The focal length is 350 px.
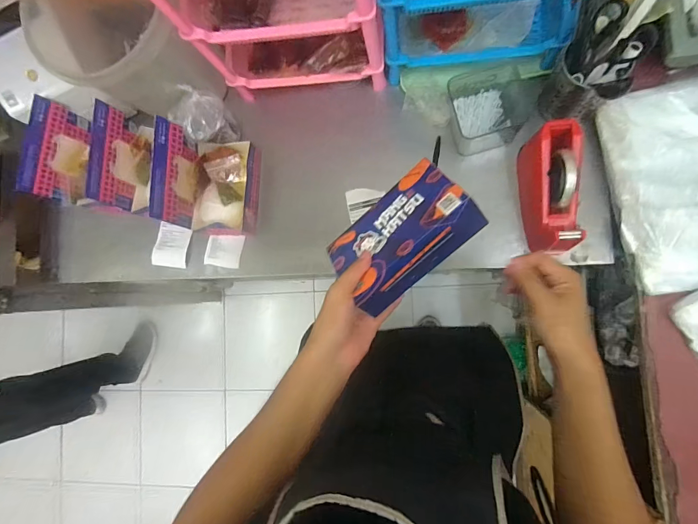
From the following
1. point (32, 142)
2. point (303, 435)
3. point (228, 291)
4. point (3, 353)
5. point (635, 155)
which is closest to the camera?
point (303, 435)

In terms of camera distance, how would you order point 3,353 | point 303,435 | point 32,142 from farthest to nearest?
point 3,353 > point 32,142 > point 303,435

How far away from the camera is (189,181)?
2.118 feet

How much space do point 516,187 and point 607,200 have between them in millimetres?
145

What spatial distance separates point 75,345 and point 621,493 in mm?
1894

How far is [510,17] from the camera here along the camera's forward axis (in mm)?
614

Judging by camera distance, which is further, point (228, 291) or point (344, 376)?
point (228, 291)

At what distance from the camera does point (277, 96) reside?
2.389 ft

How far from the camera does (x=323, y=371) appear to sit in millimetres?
369

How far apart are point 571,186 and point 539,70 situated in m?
0.250

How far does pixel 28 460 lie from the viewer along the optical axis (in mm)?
1664

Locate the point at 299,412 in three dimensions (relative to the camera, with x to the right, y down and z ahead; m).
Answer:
(-0.050, 0.153, 0.355)

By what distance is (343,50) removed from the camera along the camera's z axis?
0.652 metres

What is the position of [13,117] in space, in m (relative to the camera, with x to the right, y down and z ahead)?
(-0.600, -0.257, 0.648)

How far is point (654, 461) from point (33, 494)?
8.220 ft

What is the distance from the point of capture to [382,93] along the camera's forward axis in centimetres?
69.7

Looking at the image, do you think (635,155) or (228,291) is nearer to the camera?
(635,155)

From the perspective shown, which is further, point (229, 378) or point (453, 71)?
point (229, 378)

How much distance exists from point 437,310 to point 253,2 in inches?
42.61

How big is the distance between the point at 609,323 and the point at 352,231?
0.703 metres

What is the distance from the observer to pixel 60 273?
771 mm

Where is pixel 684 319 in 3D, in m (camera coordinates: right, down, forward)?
(0.519, 0.089, 0.531)

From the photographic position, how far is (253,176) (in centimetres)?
70.1
